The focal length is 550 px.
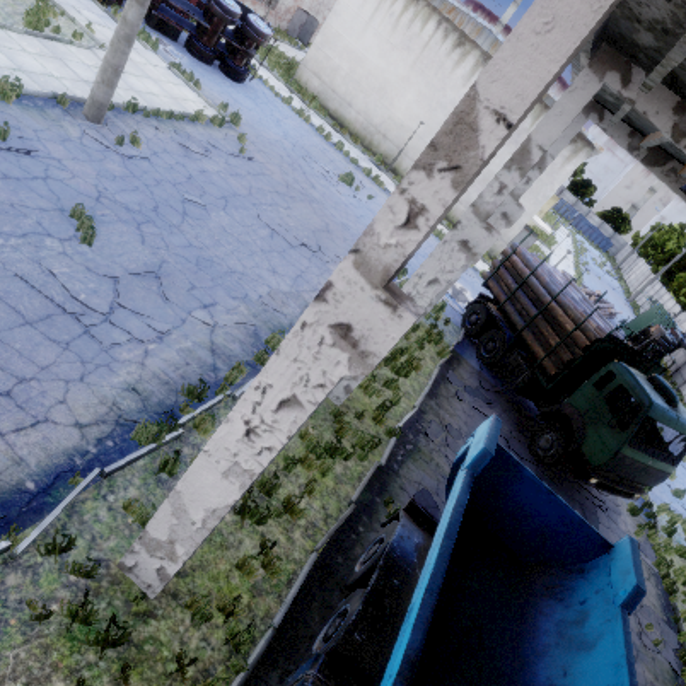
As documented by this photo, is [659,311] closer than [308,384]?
No

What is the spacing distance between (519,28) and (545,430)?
13973 mm

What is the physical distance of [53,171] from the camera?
12.0 m

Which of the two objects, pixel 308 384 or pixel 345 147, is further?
pixel 345 147

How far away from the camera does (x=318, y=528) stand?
29.2ft

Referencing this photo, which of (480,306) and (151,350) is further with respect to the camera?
(480,306)

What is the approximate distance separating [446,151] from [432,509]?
8649 mm

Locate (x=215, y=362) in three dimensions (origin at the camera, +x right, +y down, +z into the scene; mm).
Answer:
(-2392, 393, 10497)

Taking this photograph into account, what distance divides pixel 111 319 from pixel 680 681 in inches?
568

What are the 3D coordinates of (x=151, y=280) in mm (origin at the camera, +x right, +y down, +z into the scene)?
(-3815, -1223, 11202)

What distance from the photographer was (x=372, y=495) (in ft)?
33.8

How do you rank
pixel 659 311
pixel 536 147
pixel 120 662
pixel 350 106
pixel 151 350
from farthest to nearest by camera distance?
1. pixel 659 311
2. pixel 350 106
3. pixel 151 350
4. pixel 536 147
5. pixel 120 662

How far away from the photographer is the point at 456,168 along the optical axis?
388cm

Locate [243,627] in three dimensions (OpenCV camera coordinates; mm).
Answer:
(-1270, 3661, 6906)

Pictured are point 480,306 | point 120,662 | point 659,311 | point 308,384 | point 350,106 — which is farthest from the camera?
point 659,311

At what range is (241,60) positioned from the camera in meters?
26.1

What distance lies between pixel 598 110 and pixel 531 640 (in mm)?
13327

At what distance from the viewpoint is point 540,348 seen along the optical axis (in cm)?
1670

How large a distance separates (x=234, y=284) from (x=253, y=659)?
8.46m

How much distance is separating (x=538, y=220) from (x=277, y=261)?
24.6 m

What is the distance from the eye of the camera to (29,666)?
17.6ft

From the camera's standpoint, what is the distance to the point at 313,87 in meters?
33.8

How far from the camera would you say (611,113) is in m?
14.6
